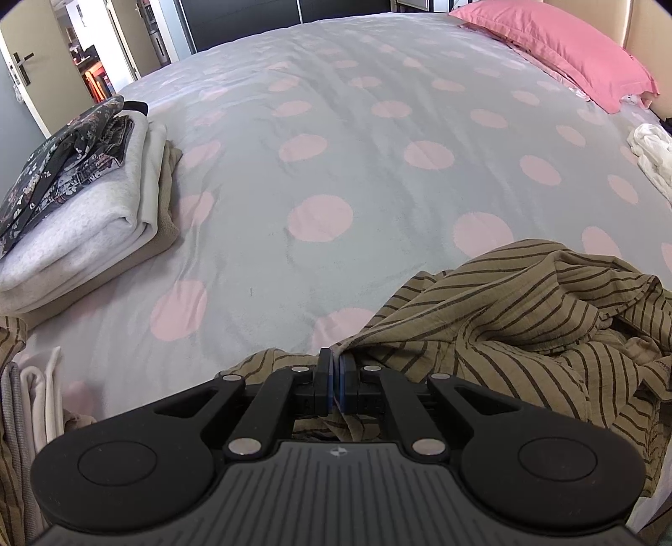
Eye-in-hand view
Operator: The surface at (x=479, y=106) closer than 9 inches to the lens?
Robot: No
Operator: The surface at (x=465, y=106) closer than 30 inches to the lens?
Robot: Yes
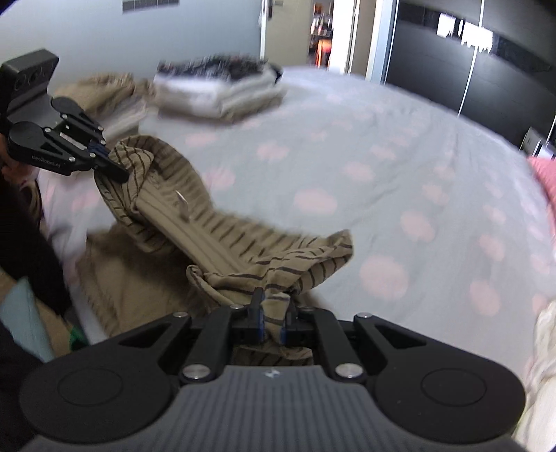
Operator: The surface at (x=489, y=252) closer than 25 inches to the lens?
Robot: Yes
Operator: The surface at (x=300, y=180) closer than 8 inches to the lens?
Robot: No
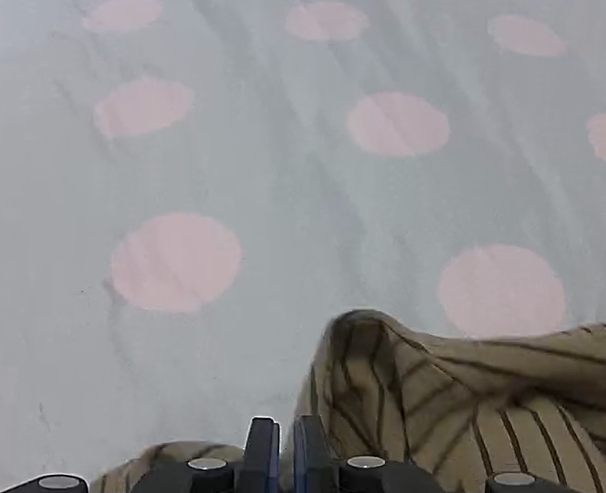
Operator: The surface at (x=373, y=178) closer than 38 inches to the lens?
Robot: Yes
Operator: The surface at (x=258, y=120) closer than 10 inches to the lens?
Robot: No
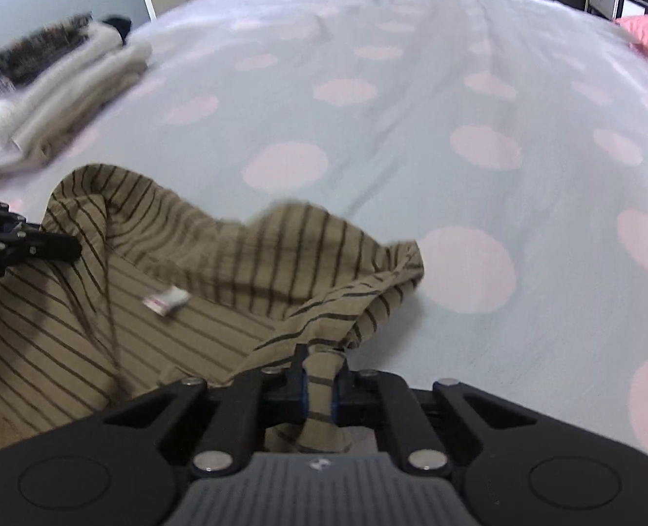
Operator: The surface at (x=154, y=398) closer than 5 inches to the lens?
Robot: Yes
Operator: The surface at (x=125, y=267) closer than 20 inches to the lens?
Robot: Yes
